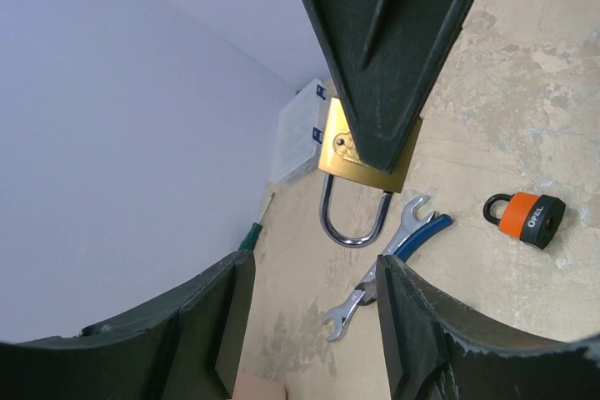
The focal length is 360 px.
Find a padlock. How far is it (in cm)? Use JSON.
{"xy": [529, 221], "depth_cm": 31.2}
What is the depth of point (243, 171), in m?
0.796
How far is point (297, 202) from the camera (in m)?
0.686
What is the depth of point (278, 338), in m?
0.563
